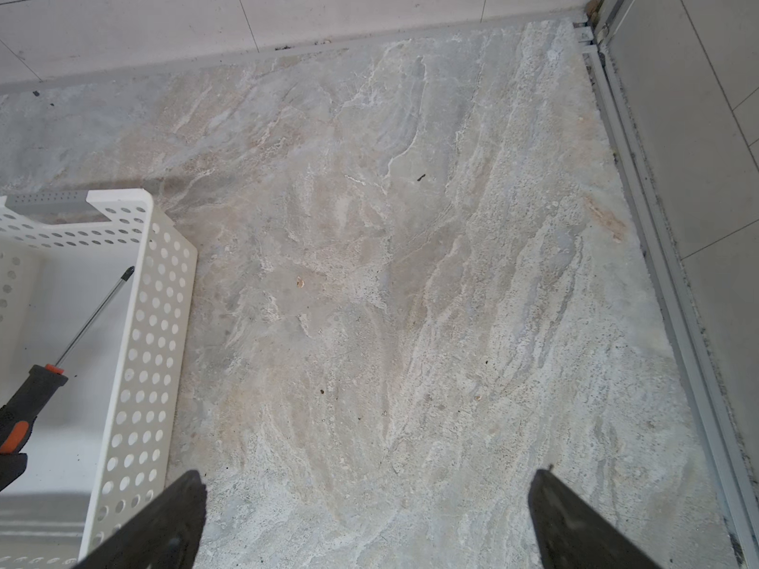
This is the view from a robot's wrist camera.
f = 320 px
Distance of the bin seen at [143, 345] from the gripper fingertips? Round it.
26 cm
